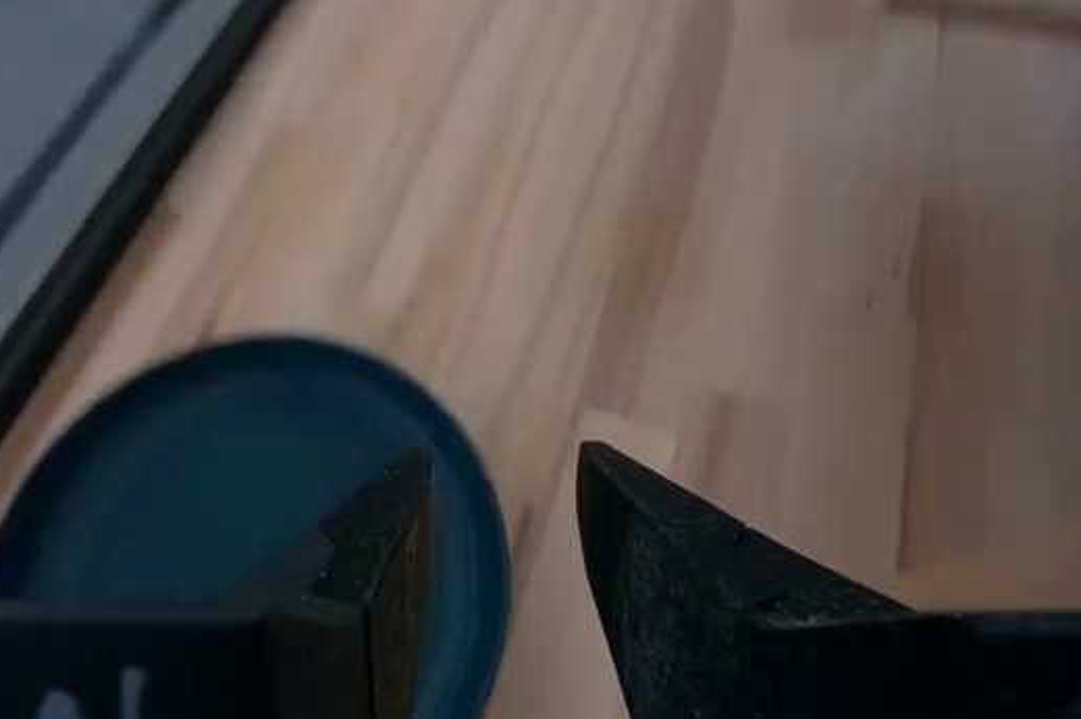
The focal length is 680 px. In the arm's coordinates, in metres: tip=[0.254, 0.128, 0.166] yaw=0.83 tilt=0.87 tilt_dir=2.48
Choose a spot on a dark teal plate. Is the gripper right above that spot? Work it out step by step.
Dark teal plate: pixel (217, 456)
Where the gripper would land: (527, 633)
Gap right in the picture ~ -0.129 m
Gap up in the picture ~ 0.070 m
Picture right, in the arm's axes = (cos(yaw), sin(yaw)) = (cos(0.83), sin(0.83)) = (0.675, 0.738)
Picture up, in the arm's axes = (-sin(yaw), cos(yaw)) = (-0.738, 0.675)
Move = gap right * picture right + gap up * picture up = -0.129 * (0.675, 0.738) + 0.070 * (-0.738, 0.675) = (-0.139, -0.048) m
Target = tip + move = (0.254, 0.128) + (-0.139, -0.048) = (0.115, 0.080) m
Distance to move = sqrt((-0.139)**2 + (-0.048)**2) = 0.147 m
Lined up (within 0.02 m)? 0.147 >= 0.02, so no
